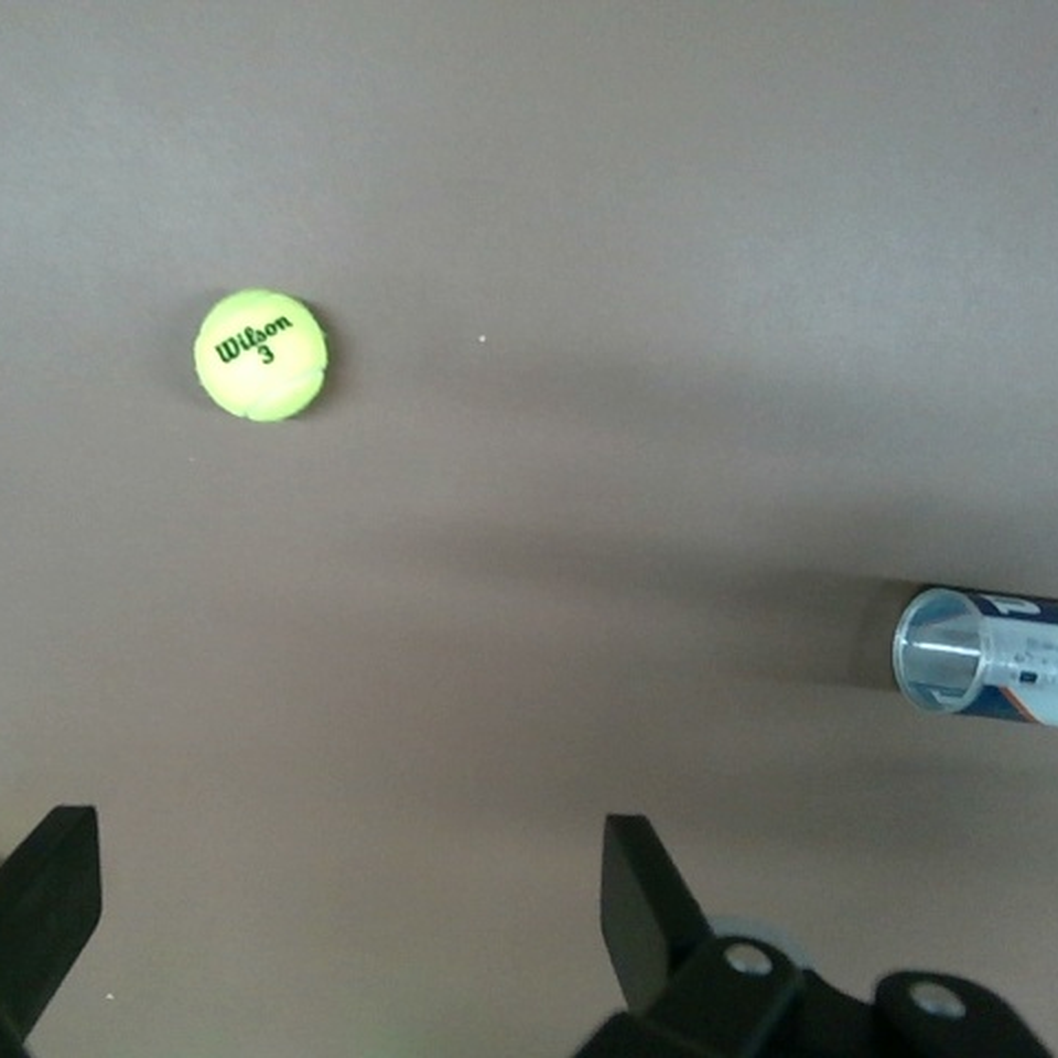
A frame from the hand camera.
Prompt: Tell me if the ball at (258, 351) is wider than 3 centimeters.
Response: yes

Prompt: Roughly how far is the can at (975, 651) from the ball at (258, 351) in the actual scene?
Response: approximately 43.8 centimeters

